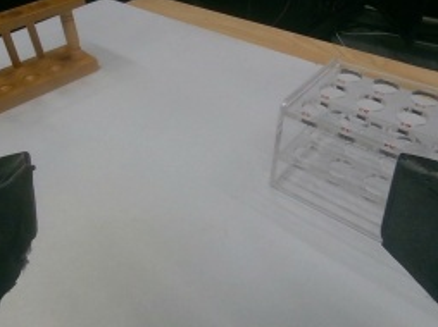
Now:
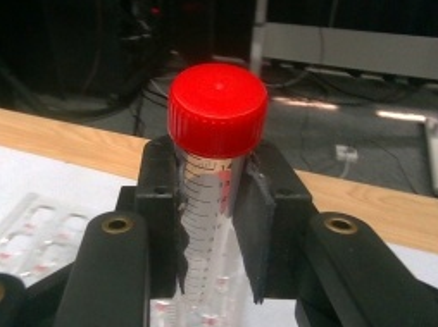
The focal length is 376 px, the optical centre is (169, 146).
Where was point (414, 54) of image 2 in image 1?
out of view
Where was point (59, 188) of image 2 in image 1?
hidden
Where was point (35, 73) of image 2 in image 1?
[224, 8]
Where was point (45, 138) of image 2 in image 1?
[284, 45]
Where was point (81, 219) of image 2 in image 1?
[389, 85]
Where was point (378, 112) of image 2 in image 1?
out of view
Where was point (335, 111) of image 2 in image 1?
out of view
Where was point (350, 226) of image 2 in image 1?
on the gripper
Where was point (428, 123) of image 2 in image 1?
out of view
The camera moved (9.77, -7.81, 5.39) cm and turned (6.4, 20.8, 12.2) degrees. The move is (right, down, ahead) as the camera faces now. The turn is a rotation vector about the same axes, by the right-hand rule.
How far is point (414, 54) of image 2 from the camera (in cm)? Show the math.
Match in image 1: out of view, so can't triangulate
Estimated depth ≈ 138.5 cm
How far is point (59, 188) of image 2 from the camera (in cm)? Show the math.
Match in image 1: hidden, so can't triangulate
Estimated depth ≈ 37.0 cm
